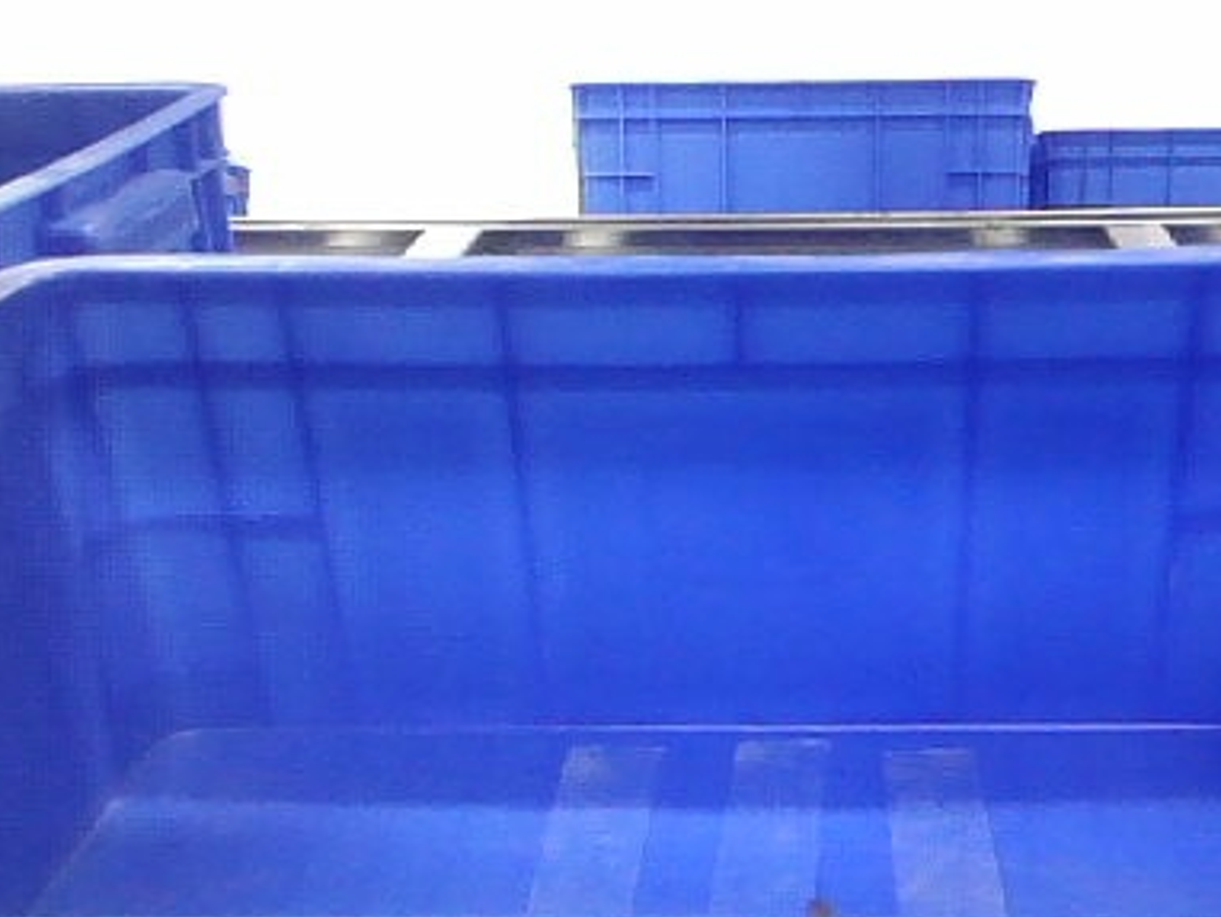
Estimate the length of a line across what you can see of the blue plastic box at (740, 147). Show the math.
Physical size ≈ 36.9 cm
Edge pixels: (580, 149), (1031, 144)
Size in the image = √((1031 − 580)² + (149 − 144)²) = 451 px
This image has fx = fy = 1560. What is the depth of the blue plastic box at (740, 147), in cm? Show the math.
Distance from the camera = focal length × physical size / size in the image = 1560 × 36.9 / 451 = 127.6 cm
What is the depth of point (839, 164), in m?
1.290
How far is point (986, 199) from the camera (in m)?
1.296
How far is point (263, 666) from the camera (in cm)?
50.2
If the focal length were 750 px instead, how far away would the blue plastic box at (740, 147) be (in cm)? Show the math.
Distance from the camera = focal length × physical size / size in the image = 750 × 36.9 / 451 = 61.4 cm
